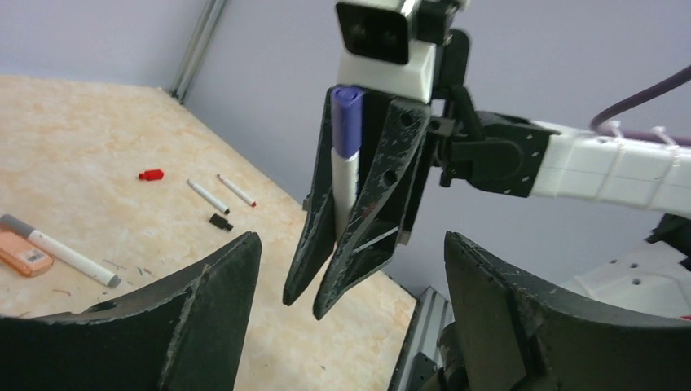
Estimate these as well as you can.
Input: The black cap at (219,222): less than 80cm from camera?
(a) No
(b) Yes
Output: b
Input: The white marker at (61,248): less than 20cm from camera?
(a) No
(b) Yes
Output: a
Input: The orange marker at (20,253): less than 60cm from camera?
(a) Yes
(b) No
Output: a
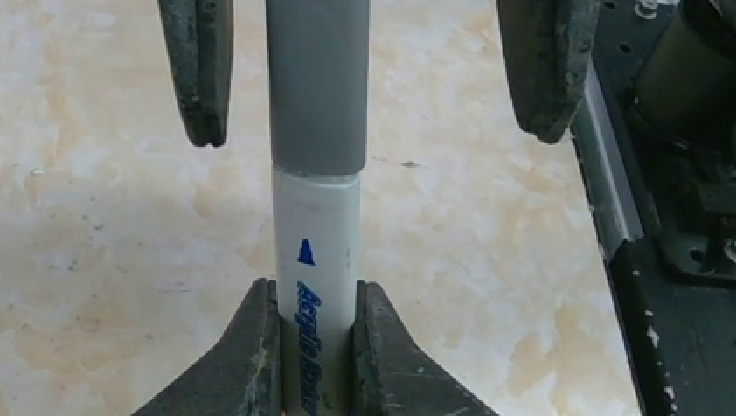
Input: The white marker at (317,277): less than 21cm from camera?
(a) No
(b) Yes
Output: b
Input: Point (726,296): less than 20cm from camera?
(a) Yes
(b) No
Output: b
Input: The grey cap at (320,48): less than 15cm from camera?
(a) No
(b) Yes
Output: b
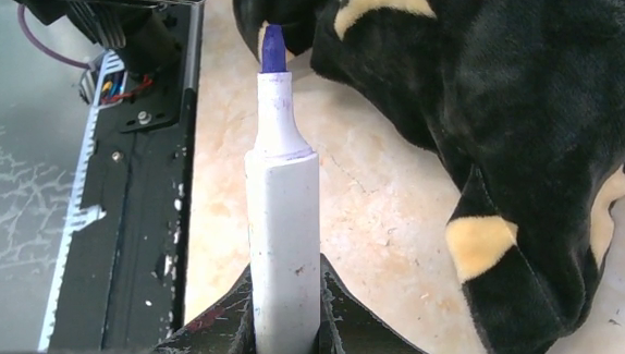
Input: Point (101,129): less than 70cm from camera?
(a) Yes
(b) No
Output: a
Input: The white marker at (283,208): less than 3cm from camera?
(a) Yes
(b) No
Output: b
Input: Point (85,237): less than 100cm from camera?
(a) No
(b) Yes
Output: b
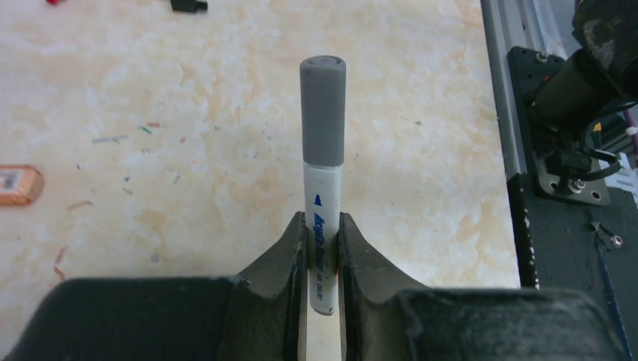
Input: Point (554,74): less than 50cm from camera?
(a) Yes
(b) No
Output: a
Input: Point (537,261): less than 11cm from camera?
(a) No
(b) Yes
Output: a
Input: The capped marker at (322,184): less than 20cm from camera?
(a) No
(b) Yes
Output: b
